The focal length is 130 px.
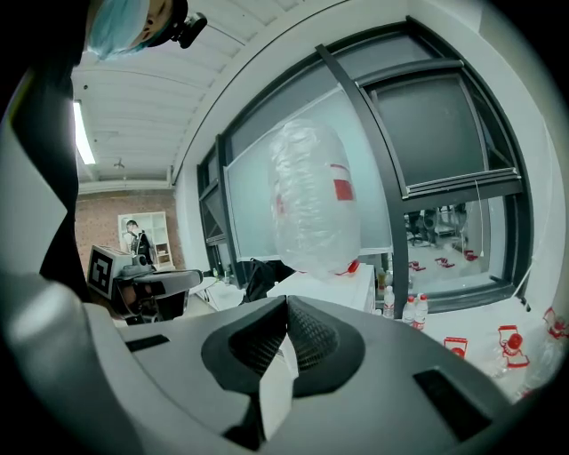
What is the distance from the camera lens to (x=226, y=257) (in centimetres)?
212.0

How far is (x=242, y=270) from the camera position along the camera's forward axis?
1.781 meters

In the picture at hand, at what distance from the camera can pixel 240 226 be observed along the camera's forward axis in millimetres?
1696

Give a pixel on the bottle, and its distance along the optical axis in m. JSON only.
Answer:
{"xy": [311, 200], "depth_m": 0.330}

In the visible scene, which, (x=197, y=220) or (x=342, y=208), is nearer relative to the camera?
(x=342, y=208)

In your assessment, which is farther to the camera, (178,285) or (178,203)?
(178,203)

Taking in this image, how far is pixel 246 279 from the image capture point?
70.39 inches

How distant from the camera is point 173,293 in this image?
147 millimetres

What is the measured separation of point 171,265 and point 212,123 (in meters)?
2.997

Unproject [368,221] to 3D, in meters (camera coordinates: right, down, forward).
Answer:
(0.525, -0.044, 0.778)

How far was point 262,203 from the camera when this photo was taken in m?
1.401

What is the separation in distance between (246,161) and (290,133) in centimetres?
136.5

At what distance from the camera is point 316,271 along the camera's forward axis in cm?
35.0

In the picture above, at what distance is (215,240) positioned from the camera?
6.743ft

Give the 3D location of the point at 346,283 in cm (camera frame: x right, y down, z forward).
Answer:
(17.9, 16.5, 36.4)

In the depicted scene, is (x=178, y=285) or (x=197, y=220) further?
(x=197, y=220)

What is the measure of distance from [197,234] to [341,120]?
2.660 m

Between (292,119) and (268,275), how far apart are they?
1.478 m
